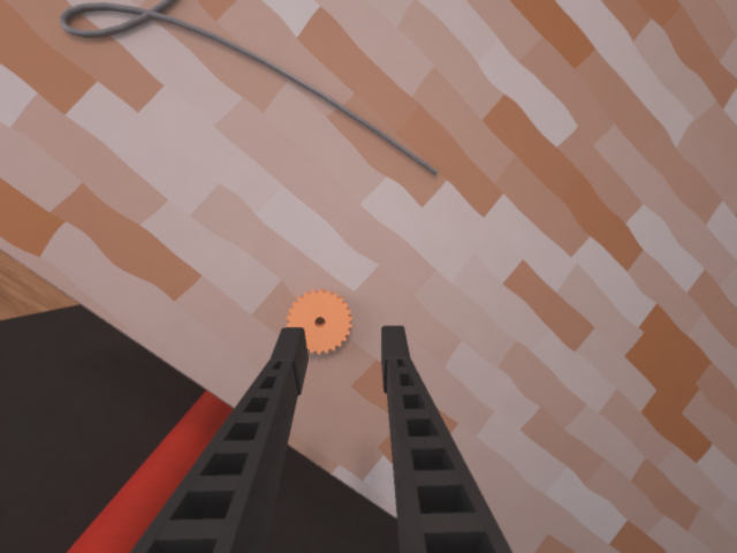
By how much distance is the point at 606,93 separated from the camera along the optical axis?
274 mm

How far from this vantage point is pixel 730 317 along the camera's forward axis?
0.317 meters

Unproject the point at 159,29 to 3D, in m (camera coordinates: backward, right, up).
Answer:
(-0.214, -0.154, 0.182)

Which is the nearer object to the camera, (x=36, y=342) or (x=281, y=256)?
(x=281, y=256)

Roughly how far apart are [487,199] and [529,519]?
322mm

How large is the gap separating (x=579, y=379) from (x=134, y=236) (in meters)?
0.420

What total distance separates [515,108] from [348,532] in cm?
83.8

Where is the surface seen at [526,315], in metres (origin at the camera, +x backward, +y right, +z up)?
(-0.278, 0.152, -0.037)

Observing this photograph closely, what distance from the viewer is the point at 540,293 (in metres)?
0.279

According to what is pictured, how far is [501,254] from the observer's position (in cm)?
26.9

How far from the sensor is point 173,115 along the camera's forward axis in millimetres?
219

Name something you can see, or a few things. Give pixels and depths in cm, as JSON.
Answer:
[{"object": "gear", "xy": [326, 310], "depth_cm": 23.8}]

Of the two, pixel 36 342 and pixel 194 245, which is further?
pixel 36 342

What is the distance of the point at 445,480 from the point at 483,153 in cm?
26.2

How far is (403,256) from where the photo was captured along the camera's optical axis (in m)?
0.255

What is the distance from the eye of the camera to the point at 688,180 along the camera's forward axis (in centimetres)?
29.6

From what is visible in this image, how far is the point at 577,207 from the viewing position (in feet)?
0.913

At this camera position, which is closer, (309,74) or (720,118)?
(309,74)
